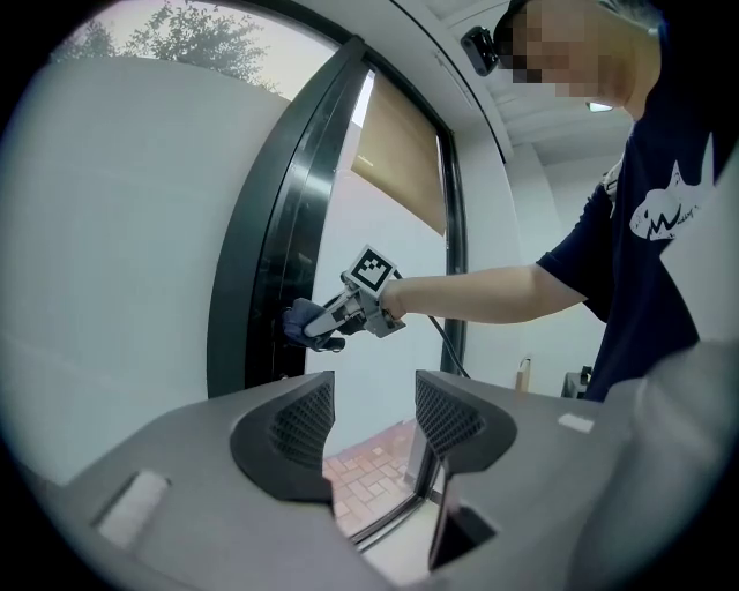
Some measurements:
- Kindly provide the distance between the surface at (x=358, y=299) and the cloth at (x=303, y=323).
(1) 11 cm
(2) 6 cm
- (1) 11 cm
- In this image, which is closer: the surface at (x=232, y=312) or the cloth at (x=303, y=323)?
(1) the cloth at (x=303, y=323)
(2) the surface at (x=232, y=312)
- (2) the surface at (x=232, y=312)
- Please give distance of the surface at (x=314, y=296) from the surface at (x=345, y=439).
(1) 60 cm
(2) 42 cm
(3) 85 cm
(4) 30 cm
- (2) 42 cm
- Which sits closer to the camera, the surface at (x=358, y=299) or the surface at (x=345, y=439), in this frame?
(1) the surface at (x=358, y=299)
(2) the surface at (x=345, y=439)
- (1) the surface at (x=358, y=299)
